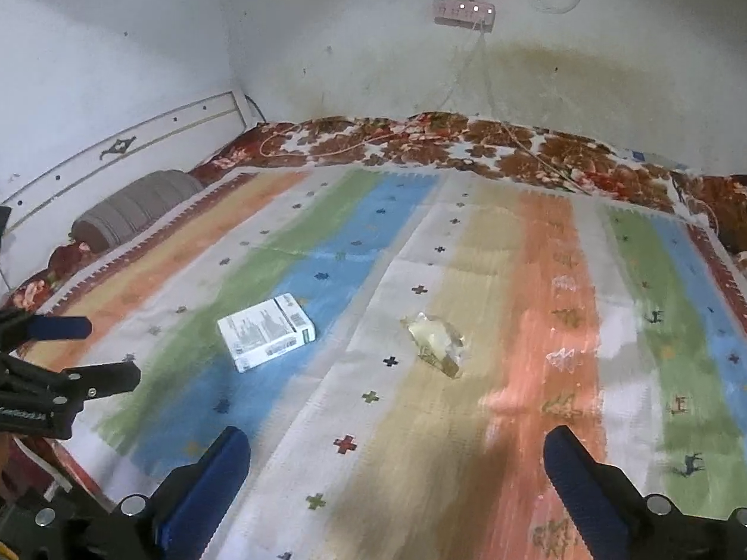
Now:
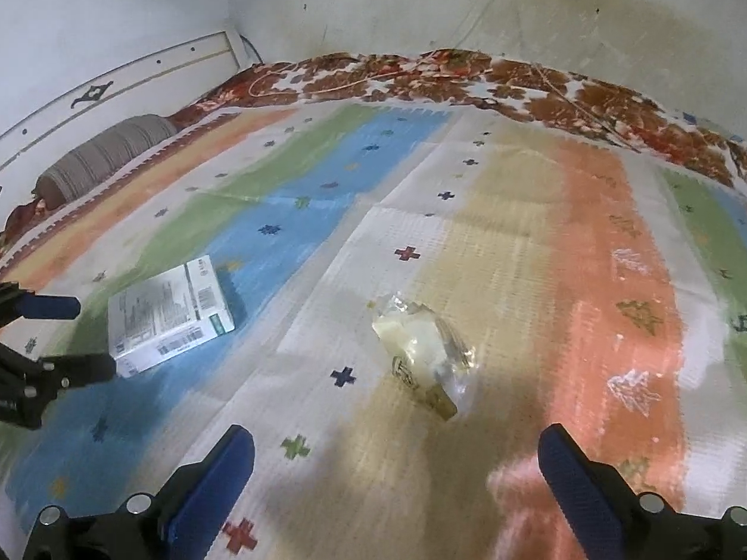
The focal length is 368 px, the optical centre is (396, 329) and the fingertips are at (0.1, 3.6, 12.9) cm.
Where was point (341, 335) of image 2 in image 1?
[386, 339]
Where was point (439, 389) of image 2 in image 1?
[448, 358]
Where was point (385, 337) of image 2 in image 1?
[416, 334]
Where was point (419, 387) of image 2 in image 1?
[437, 361]
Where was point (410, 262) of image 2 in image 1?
[422, 295]
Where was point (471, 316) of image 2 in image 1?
[462, 323]
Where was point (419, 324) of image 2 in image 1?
[435, 326]
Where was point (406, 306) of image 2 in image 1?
[427, 317]
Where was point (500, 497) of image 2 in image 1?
[485, 411]
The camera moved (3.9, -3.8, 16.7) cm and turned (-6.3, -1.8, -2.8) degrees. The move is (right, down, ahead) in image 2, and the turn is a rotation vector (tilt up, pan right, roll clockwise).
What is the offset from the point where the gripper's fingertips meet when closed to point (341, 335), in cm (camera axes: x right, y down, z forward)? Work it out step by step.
Match in image 1: (386, 339)
Lens distortion: small
With the camera's turn undone = (386, 339) rotated by (6.3, 1.8, 2.8) degrees = (398, 298)
Shift in x = 398 - 341 = 57 px
Pixels from centre = 398 - 396 = 2 px
Depth = (focal length * move right - pixels from centre * move ahead) / shift = (368 * 3.9 - 2 * 16.7) / 57 = (1435.2 - 33.4) / 57 = 1401.8 / 57 = 24.6 cm
Right of the camera = (x - centre x) * depth / focal length = (341 - 396) * 24.6 / 368 = -3.7 cm
Down from the camera = (y - centre y) * depth / focal length = (335 - 329) * 24.6 / 368 = 0.4 cm
Offset = (right, down, depth) - fingertips = (-3.7, 0.4, 24.6) - (0.1, 3.6, 12.9) = (-3.8, -3.2, 11.7) cm
Would the fingertips close on that exact spot? no
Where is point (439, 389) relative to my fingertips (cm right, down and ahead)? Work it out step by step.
Match in image 1: (448, 358)
Lens distortion: small
With the camera's turn undone = (448, 358) rotated by (6.3, 1.8, 2.8) degrees = (459, 320)
Shift in y = 320 - 389 = -69 px
Pixels from centre = 320 - 329 = -9 px
Depth = (focal length * move down - pixels from centre * move ahead) / shift = (368 * (-3.8) - (-9) * 16.7) / (-69) = (-1398.4 - (-150.3)) / (-69) = -1248.1 / (-69) = 18.1 cm
Right of the camera = (x - centre x) * depth / focal length = (439 - 396) * 18.1 / 368 = 2.1 cm
Down from the camera = (y - centre y) * depth / focal length = (389 - 329) * 18.1 / 368 = 3.0 cm
Offset = (right, down, depth) - fingertips = (2.1, 3.0, 18.1) - (0.1, 3.6, 12.9) = (2.0, -0.6, 5.2) cm
Would the fingertips close on that exact spot? no
